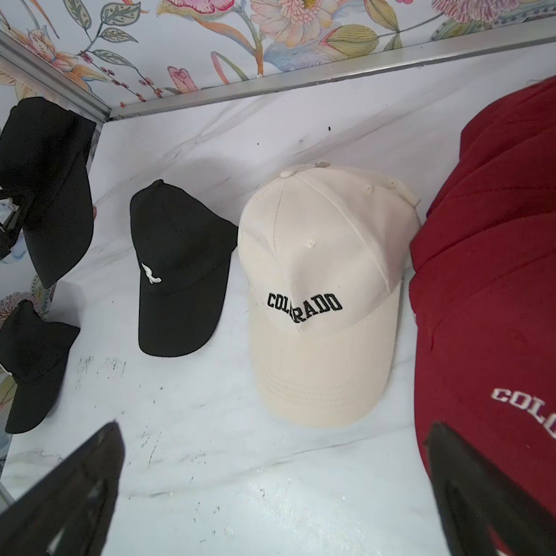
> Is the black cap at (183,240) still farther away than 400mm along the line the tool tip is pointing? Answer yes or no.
No
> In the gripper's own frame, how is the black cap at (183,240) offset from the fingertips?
111mm to the left, then 53mm down, then 285mm forward
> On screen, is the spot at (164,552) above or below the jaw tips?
Below
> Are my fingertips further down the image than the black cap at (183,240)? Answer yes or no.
Yes
